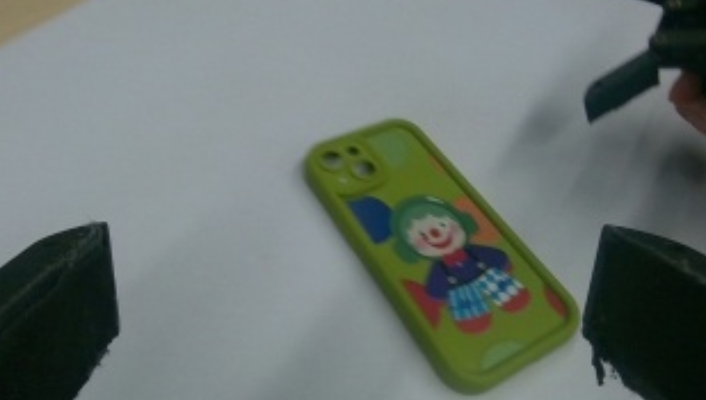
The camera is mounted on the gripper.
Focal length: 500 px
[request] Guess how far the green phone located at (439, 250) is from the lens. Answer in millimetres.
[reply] 248 mm
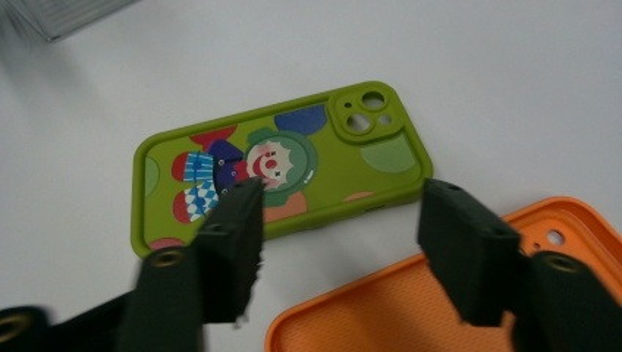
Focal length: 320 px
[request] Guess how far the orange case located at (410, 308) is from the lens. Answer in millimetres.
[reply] 136 mm
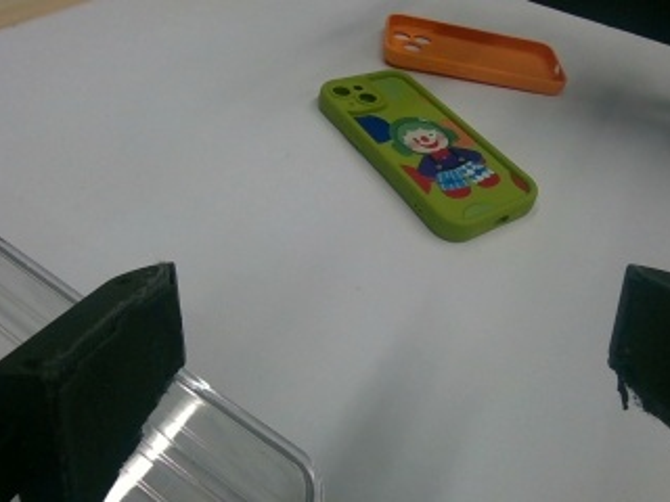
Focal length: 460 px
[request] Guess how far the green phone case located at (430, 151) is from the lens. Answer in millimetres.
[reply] 276 mm
